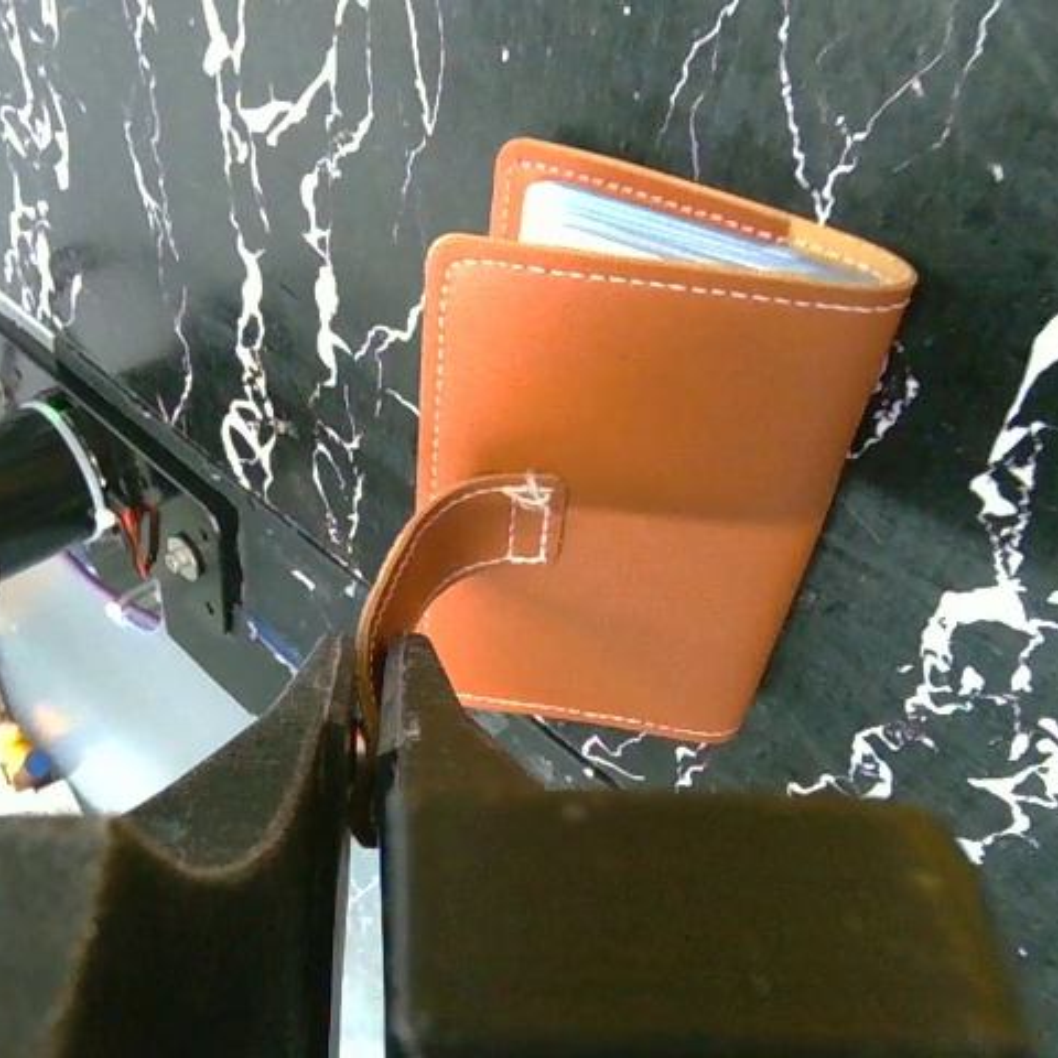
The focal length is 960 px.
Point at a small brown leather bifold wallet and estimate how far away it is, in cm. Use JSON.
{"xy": [664, 320], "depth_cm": 14.7}
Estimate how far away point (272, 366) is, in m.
0.289
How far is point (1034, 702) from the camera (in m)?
0.164
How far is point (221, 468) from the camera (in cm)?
34.3
